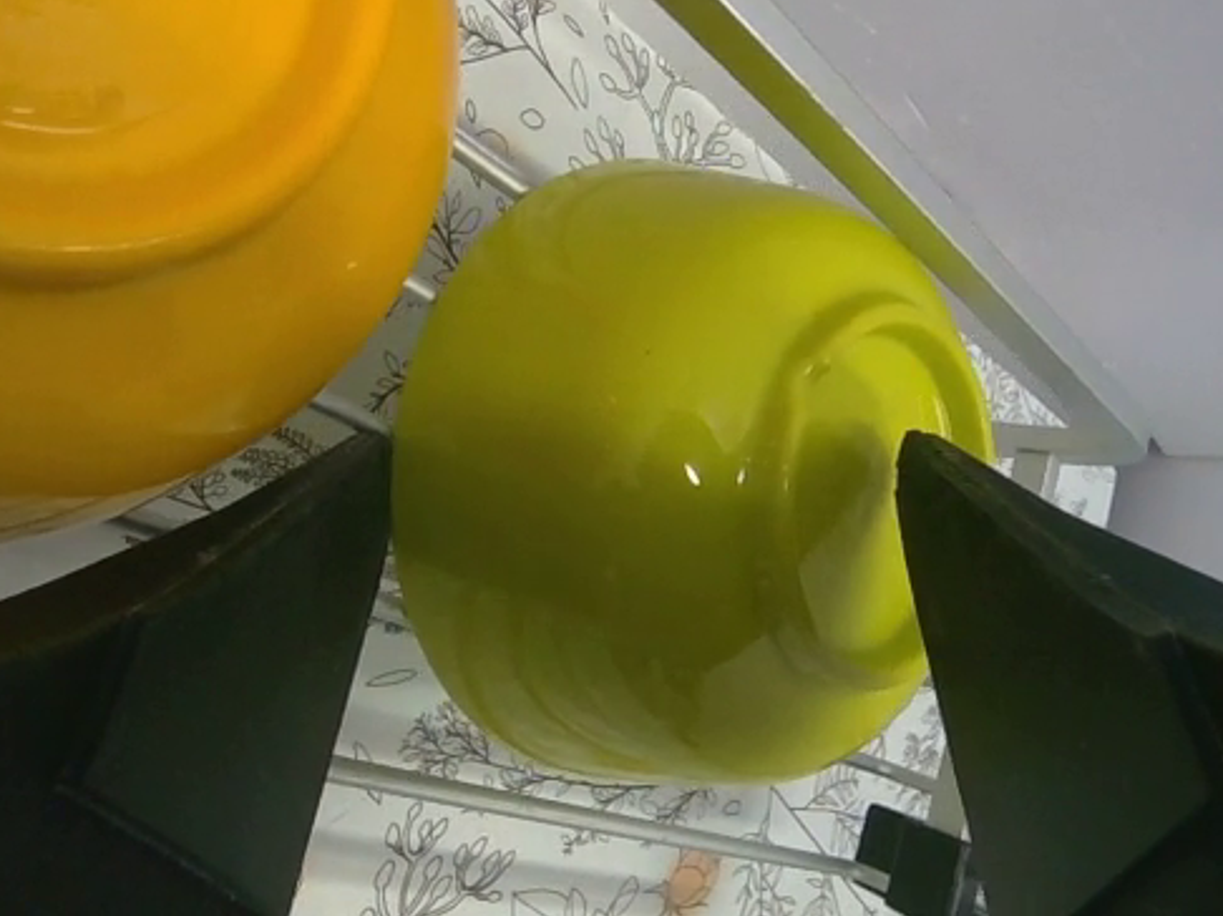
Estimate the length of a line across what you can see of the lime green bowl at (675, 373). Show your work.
True span: about 9.1 cm
Opposite edges: (591, 774), (767, 186)
Span in pixels = sqrt((767 - 591)^2 + (774 - 186)^2) = 614 px
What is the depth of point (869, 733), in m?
0.153
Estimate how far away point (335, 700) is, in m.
0.122
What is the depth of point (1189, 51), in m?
0.230
